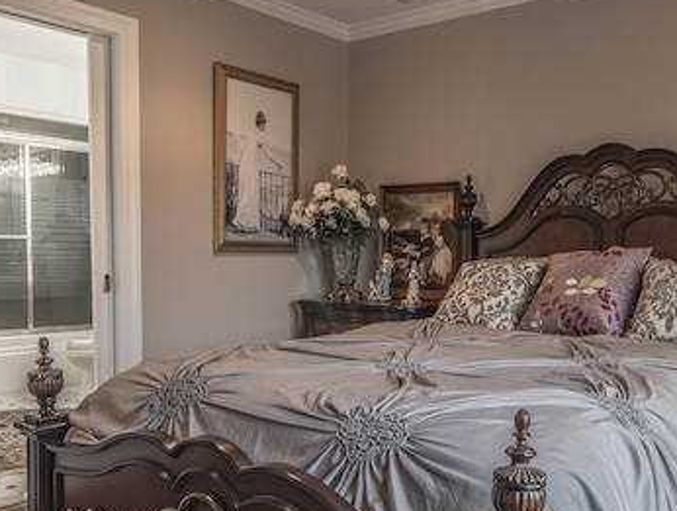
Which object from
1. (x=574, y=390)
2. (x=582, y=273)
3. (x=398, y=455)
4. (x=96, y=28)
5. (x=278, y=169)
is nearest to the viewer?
(x=398, y=455)

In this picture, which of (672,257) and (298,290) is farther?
(298,290)

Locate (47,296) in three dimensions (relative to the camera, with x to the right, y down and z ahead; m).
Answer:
(-2.32, 0.35, 6.40)

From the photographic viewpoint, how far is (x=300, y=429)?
173 cm

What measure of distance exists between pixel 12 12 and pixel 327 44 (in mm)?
1849

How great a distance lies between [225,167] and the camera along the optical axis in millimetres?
4193

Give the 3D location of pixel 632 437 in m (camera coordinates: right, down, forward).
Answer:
(0.66, 0.41, 1.58)

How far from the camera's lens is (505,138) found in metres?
4.03

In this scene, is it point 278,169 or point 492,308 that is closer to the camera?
point 492,308

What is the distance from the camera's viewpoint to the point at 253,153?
170 inches

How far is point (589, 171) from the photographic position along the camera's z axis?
3.57m

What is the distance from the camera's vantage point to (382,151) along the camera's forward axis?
4669 mm

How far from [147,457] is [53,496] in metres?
0.56

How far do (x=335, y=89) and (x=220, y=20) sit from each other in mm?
896

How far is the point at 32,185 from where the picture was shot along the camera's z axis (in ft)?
20.9

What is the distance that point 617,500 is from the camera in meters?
1.36

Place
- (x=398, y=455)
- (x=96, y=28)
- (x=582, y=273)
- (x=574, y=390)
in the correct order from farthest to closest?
(x=96, y=28) > (x=582, y=273) > (x=574, y=390) > (x=398, y=455)

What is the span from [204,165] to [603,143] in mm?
2095

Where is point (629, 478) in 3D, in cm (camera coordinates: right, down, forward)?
(61, 47, 146)

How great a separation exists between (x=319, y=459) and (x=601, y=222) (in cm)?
235

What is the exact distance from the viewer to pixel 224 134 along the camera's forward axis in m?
4.17

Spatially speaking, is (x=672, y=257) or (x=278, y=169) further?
(x=278, y=169)

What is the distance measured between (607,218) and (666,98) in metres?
0.63
